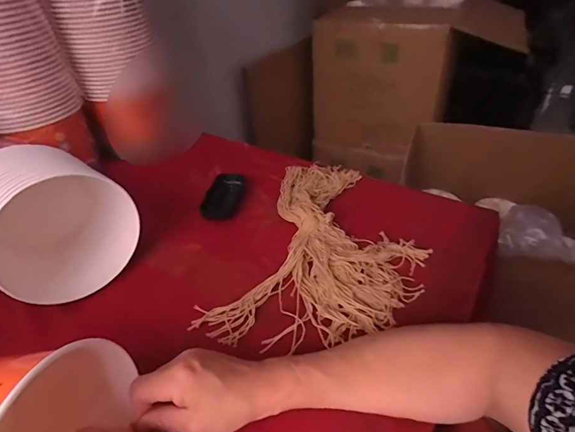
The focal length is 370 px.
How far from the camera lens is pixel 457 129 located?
102.4cm

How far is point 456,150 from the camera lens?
1085 mm

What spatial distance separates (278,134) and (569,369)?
148.9cm

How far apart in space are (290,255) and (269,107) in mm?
1222

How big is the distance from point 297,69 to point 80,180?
1.16 metres

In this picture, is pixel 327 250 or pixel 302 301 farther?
pixel 327 250

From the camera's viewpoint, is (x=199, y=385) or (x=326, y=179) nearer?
(x=199, y=385)

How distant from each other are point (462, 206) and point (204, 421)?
488 millimetres

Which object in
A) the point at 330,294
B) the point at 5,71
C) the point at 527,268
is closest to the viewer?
the point at 330,294

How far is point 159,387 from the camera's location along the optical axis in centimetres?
30.5

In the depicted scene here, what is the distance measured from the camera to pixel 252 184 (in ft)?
2.13

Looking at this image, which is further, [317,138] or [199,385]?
[317,138]

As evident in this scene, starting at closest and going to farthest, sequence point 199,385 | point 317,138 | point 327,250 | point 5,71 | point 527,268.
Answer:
point 199,385 < point 327,250 < point 5,71 < point 527,268 < point 317,138

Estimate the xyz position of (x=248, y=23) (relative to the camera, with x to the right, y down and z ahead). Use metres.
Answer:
(-0.153, -0.755, 1.447)

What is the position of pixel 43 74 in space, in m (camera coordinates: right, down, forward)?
(-0.383, -0.223, 0.580)

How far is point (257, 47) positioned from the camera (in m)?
1.53

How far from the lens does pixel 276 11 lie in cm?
131.6

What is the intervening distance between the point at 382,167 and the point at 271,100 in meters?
0.57

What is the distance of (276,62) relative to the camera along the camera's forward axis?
149.2 centimetres

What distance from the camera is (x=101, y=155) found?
732 millimetres

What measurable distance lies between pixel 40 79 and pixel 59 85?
0.03 meters

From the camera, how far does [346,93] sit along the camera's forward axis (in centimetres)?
133.2

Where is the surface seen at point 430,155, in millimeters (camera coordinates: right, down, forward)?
(441, -188, 1135)
